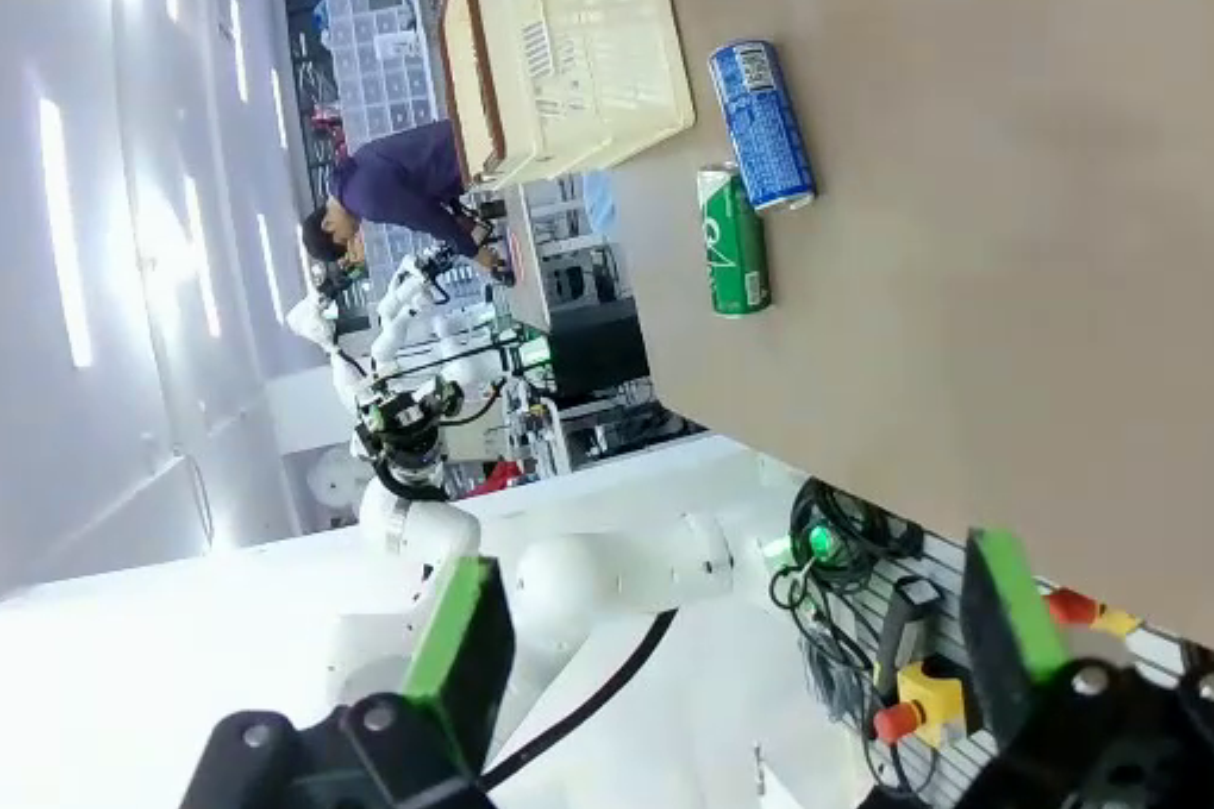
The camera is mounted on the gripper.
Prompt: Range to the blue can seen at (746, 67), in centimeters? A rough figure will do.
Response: Estimated at 63 centimeters.

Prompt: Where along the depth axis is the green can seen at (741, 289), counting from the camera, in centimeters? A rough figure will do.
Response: 74 centimeters or so.

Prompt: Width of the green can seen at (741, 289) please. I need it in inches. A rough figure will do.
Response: I'd say 2 inches.

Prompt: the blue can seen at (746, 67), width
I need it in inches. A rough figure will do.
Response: Roughly 2 inches.

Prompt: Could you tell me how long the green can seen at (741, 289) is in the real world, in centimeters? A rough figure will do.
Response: Best guess, 13 centimeters.

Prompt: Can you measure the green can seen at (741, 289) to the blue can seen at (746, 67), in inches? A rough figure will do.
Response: That's roughly 8 inches.

